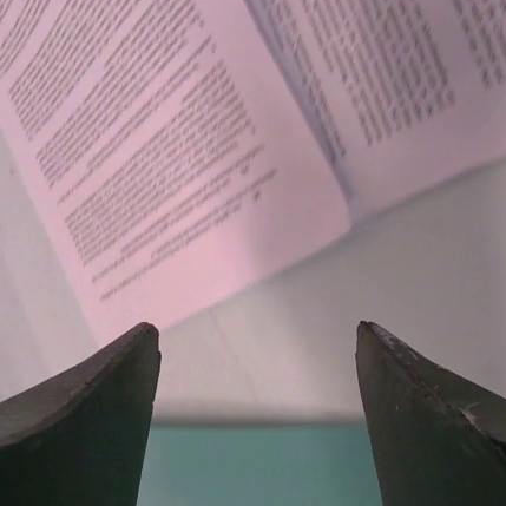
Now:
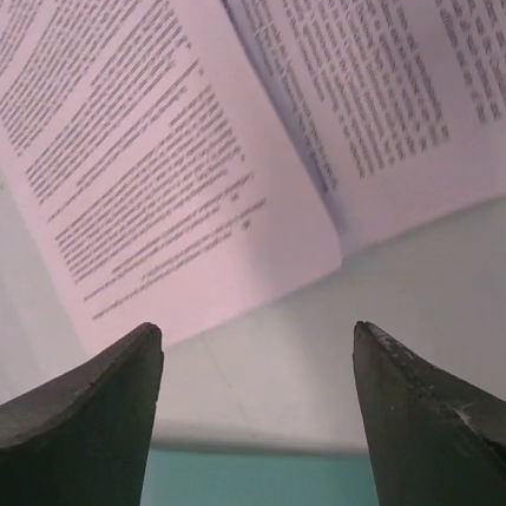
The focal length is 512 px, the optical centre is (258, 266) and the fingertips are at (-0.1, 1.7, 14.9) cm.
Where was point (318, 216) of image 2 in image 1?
[327, 184]
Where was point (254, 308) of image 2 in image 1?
[262, 279]
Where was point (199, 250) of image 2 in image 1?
[209, 224]
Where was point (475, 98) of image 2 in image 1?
[480, 63]
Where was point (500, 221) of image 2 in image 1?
[500, 183]
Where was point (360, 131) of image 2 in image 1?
[368, 100]
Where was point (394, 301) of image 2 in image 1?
[396, 270]
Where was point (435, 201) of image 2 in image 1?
[441, 165]
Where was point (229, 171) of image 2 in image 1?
[239, 144]
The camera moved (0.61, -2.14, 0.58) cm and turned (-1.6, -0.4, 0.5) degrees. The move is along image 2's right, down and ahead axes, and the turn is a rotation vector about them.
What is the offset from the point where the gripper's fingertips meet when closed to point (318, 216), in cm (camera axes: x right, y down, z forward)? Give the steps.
Same point in image 1: (327, 184)
Lens distortion: small
With the camera's turn undone = (327, 184) rotated by (1.6, 0.4, -0.5) degrees = (330, 169)
Parallax in y = 169 − 216 = -47 px
Pixels from centre = 169 − 266 = -97 px
Depth = (focal length × move down − pixels from centre × move ahead) ÷ parallax = (512 × (-2.14) − (-97) × 0.58) ÷ (-47) = (-1095.68 − (-56.26)) ÷ (-47) = -1039.42 ÷ (-47) = 22.1 cm
Right of the camera = (x − centre x) × depth ÷ focal length = (318 − 258) × 22.1 ÷ 512 = 2.6 cm
Down from the camera = (y − centre y) × depth ÷ focal length = (216 − 266) × 22.1 ÷ 512 = -2.2 cm
From the fingertips = (right, down, depth) − fingertips = (2.6, -2.2, 22.1) − (-0.1, 1.7, 14.9) = (2.7, -3.9, 7.2) cm
Between the fingers? no
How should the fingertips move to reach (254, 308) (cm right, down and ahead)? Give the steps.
Same point in image 1: (262, 279)
Lens distortion: small
With the camera's turn undone = (262, 279) rotated by (1.6, 0.4, -0.5) degrees = (266, 265)
Parallax in y = 265 − 308 = -43 px
Pixels from centre = 265 − 266 = -1 px
Depth = (focal length × move down − pixels from centre × move ahead) ÷ parallax = (512 × (-2.14) − (-1) × 0.58) ÷ (-43) = (-1095.68 − (-0.58)) ÷ (-43) = -1095.1 ÷ (-43) = 25.5 cm
Right of the camera = (x − centre x) × depth ÷ focal length = (254 − 258) × 25.5 ÷ 512 = -0.2 cm
Down from the camera = (y − centre y) × depth ÷ focal length = (308 − 266) × 25.5 ÷ 512 = 2.1 cm
From the fingertips = (right, down, depth) − fingertips = (-0.2, 2.1, 25.5) − (-0.1, 1.7, 14.9) = (-0.1, 0.4, 10.6) cm
Between the fingers? no
